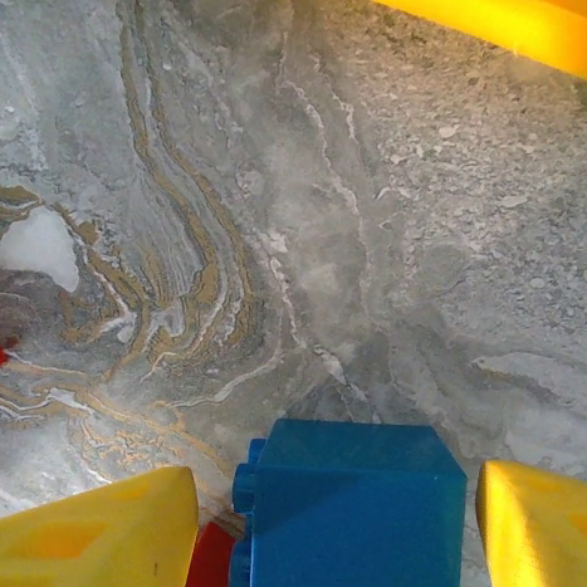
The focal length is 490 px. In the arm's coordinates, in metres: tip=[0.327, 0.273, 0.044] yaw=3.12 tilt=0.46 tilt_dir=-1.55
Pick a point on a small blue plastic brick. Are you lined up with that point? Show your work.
Small blue plastic brick: pixel (350, 528)
Going straight down, the gripper lands at: (337, 488)
Offset right in the image ≈ 0.002 m
Offset up in the image ≈ -0.005 m
Image right, in the arm's axes = (cos(yaw), sin(yaw)) = (cos(3.12), sin(3.12)) = (-1.000, 0.022)
Image up, in the arm's axes = (-sin(yaw), cos(yaw)) = (-0.022, -1.000)
Move = offset right · image right + offset up · image up = 0.002 · (-1.000, 0.022) + (-0.005) · (-0.022, -1.000) = (-0.002, 0.005) m
Goal = tip + move = (0.327, 0.273) + (-0.002, 0.005) = (0.325, 0.278) m
Length of the move = √((-0.002)² + 0.005²) = 0.005 m
Lined up (within 0.02 m)? 0.005 < 0.02, so yes
